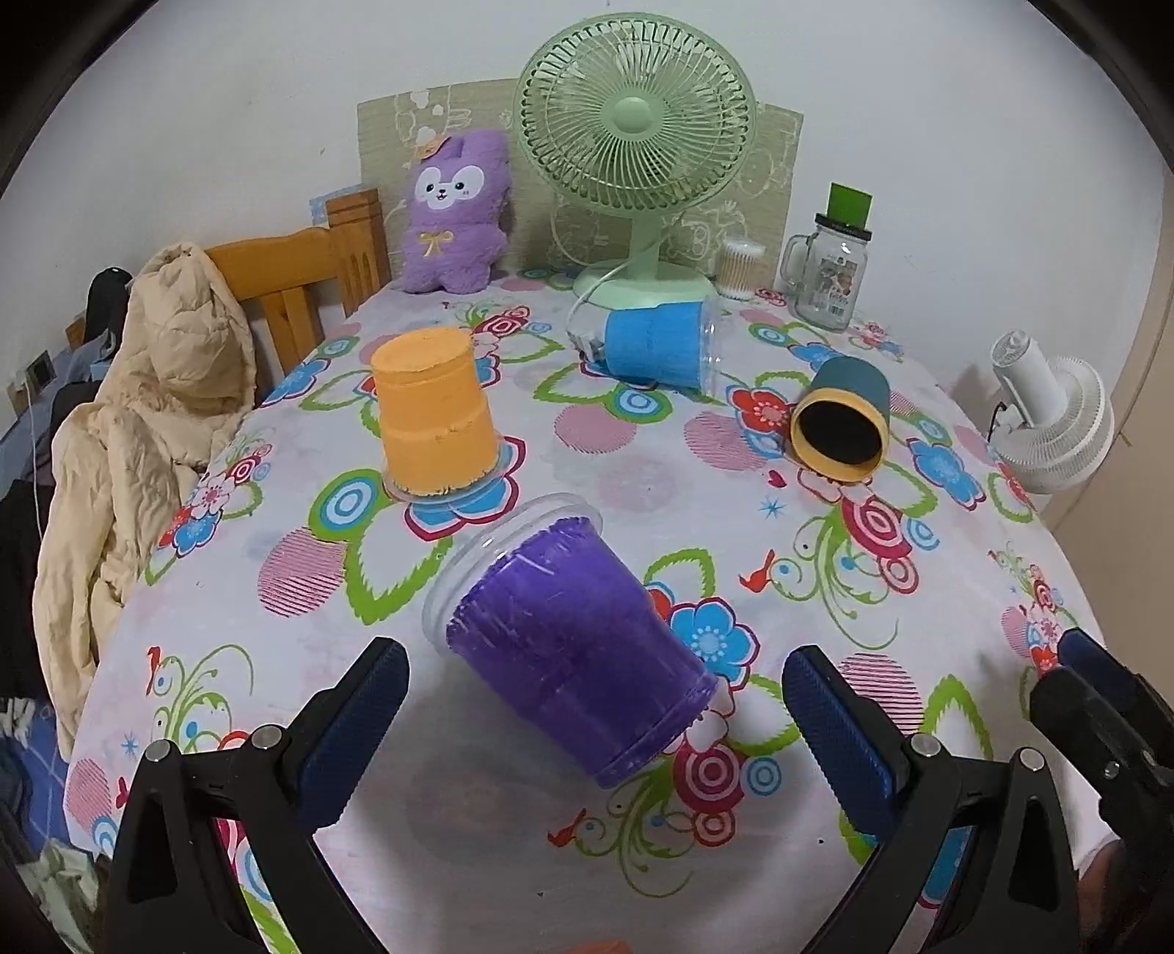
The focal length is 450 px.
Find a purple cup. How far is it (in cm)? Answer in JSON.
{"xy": [573, 646], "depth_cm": 12.1}
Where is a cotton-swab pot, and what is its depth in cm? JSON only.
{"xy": [737, 267], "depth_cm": 48.8}
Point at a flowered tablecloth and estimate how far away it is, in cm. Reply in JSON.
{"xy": [624, 470], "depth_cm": 26.6}
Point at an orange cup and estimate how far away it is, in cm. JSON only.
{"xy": [433, 412], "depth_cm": 20.7}
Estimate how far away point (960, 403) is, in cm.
67.0
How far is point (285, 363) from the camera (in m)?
0.615
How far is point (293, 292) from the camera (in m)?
0.525
